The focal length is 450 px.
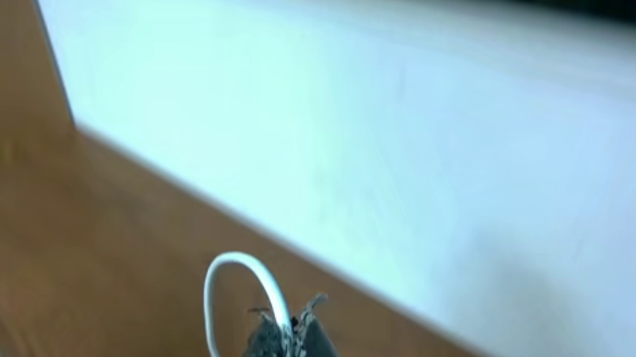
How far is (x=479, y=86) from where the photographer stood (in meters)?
0.411

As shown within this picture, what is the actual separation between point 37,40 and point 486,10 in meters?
0.792

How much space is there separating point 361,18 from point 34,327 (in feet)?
1.765

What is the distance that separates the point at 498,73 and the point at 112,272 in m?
0.544

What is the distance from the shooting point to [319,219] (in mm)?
619

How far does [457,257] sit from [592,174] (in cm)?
17.0

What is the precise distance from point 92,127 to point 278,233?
49.5 centimetres

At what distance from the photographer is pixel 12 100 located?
80.2 centimetres

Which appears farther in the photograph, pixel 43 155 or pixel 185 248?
pixel 43 155

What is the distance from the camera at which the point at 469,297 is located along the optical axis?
0.530 metres

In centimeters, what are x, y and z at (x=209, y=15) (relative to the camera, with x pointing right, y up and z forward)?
(-13.7, 20.4, 55.7)

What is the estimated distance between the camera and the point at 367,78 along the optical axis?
18.57 inches

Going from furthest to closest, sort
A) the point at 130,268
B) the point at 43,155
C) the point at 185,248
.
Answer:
the point at 43,155, the point at 185,248, the point at 130,268

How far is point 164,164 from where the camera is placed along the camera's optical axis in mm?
791

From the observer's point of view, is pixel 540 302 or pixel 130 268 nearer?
pixel 540 302

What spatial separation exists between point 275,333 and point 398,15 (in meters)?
0.395

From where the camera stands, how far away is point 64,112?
2.946 feet

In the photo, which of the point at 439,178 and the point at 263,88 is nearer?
the point at 439,178

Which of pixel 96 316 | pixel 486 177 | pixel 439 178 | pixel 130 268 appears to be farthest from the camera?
pixel 130 268

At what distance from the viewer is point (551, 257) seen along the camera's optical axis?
0.448 m

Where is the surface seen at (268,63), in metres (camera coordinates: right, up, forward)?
(-0.060, 0.138, 0.538)

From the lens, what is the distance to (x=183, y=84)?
2.129ft

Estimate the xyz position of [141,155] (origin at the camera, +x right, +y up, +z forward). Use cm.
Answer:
(-33.8, 4.4, 82.6)
